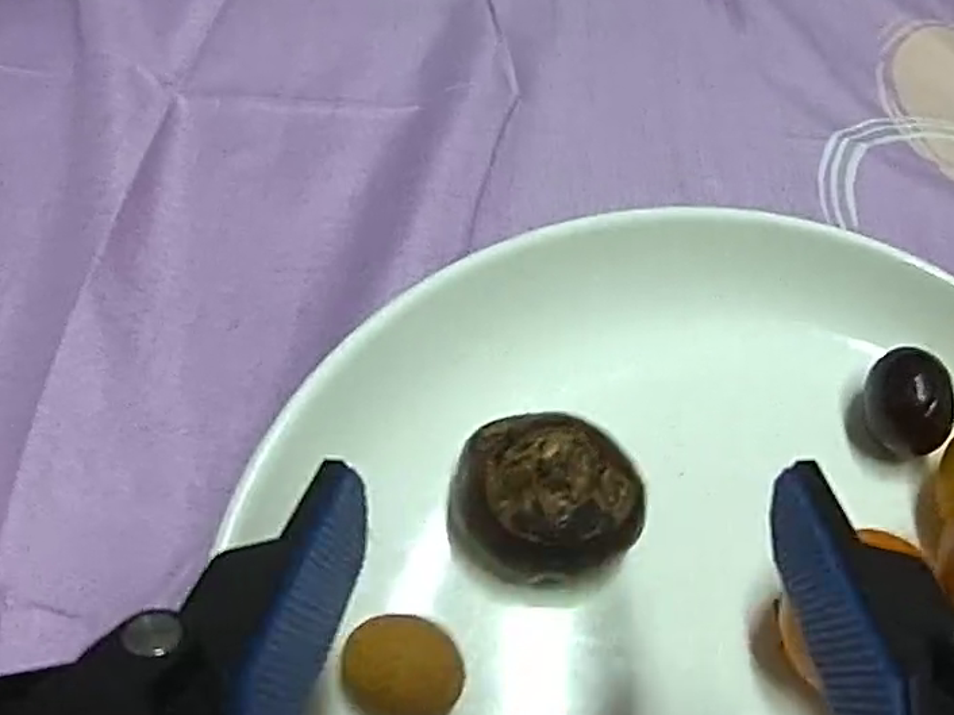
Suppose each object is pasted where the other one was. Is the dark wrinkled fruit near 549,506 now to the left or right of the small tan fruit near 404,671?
Left.
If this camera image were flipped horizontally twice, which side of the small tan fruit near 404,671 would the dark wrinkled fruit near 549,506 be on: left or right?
Right.
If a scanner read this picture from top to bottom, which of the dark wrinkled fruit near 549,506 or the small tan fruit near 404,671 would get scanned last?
The small tan fruit.
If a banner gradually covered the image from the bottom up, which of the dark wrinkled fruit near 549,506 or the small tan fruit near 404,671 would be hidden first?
The small tan fruit.
